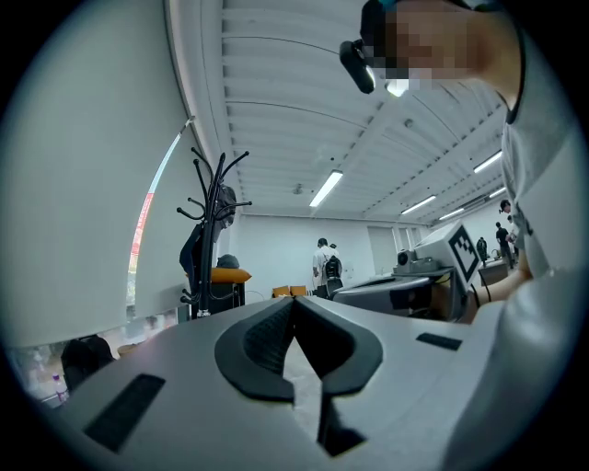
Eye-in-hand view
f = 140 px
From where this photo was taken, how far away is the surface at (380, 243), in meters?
4.3 metres
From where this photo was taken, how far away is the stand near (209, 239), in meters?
0.5 metres
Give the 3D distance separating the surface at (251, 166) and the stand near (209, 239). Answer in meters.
2.1 metres
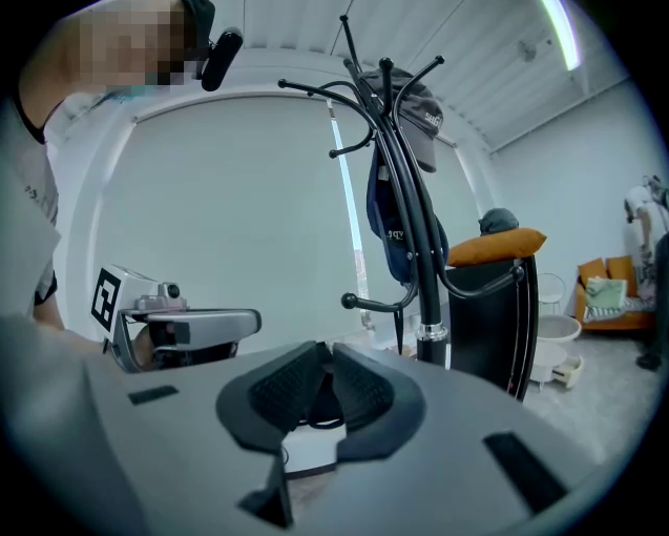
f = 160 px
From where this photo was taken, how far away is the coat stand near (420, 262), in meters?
0.2 metres
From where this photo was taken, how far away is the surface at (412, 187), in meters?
0.2 metres
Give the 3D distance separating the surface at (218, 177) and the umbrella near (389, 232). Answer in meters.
1.0 metres
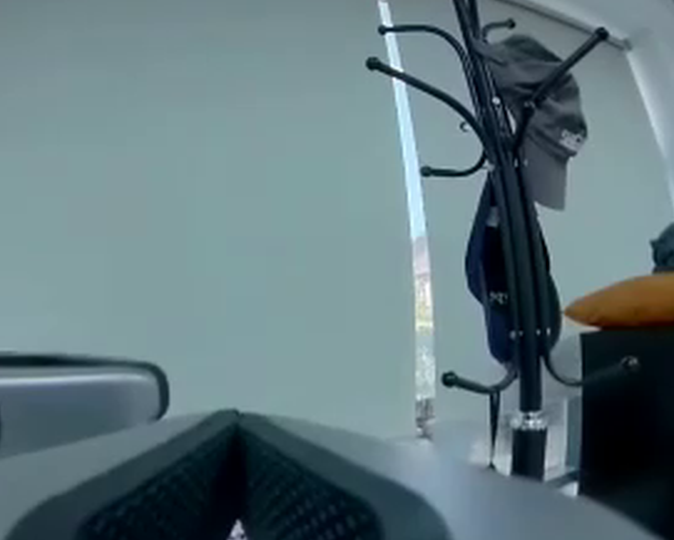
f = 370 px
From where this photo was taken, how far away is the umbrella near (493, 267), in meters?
0.6 metres
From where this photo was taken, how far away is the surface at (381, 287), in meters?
1.2 metres
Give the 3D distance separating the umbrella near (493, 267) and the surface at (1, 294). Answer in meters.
1.2 metres
